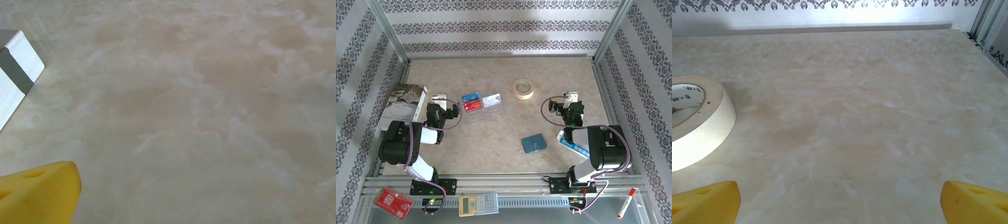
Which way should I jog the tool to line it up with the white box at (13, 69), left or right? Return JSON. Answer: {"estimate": "left"}
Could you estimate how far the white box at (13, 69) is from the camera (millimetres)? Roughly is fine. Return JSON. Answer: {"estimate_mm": 191}
